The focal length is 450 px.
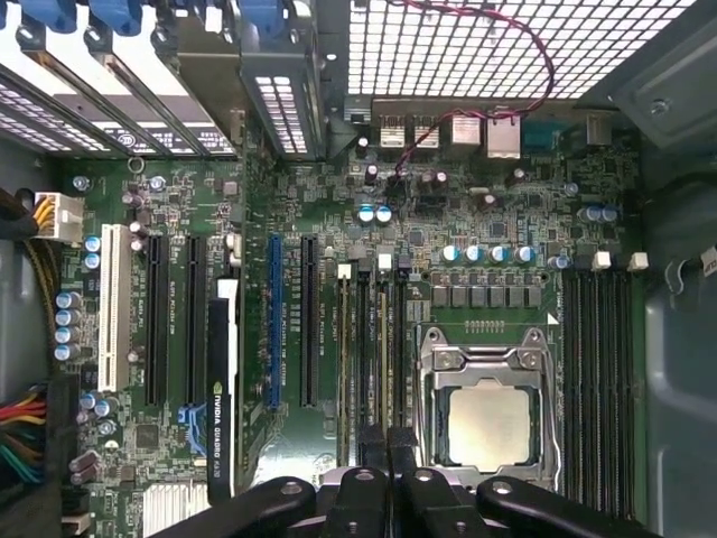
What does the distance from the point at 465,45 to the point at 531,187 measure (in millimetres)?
107

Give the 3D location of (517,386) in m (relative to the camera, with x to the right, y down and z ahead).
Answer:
(0.087, 0.060, 0.240)

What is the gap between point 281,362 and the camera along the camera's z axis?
24.1 cm

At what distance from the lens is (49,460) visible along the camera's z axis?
213 mm

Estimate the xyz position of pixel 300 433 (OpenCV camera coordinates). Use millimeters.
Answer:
(-30, 85, 239)

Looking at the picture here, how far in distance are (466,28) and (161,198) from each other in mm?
176

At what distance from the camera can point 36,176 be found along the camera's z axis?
0.744ft

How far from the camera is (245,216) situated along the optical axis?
17.1 centimetres

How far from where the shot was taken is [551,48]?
16.9 centimetres

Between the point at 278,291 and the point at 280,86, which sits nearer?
the point at 280,86

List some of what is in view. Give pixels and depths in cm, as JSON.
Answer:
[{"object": "silver processor", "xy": [487, 426], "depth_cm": 23.5}]

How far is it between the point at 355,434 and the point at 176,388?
100 mm

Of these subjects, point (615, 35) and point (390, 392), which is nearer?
point (615, 35)

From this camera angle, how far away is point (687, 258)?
22.0 centimetres

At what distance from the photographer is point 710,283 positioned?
0.208m

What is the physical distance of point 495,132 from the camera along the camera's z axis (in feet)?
0.718

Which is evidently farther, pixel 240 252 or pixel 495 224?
pixel 495 224

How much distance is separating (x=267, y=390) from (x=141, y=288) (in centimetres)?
9.1
